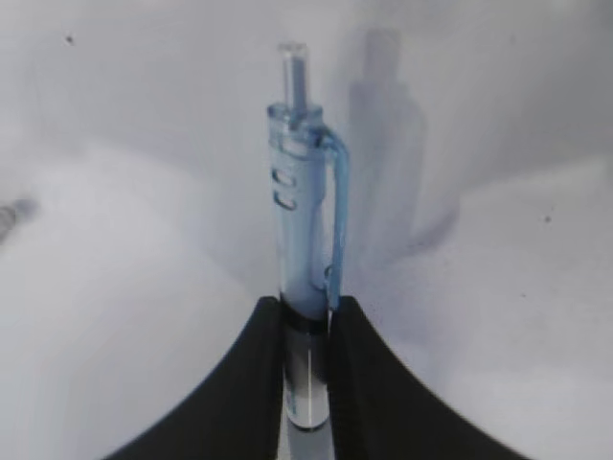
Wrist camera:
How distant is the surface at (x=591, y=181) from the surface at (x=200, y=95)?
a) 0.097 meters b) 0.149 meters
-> a) 0.097 meters
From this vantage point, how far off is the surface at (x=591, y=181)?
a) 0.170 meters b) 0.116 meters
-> b) 0.116 meters
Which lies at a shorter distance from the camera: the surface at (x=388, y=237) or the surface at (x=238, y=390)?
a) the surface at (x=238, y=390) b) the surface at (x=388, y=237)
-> a) the surface at (x=238, y=390)
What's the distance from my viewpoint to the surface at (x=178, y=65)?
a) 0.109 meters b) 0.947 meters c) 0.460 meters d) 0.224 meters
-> a) 0.109 meters
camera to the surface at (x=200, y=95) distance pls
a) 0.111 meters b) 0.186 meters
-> a) 0.111 meters
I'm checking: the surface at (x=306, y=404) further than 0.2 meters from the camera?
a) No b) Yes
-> a) No
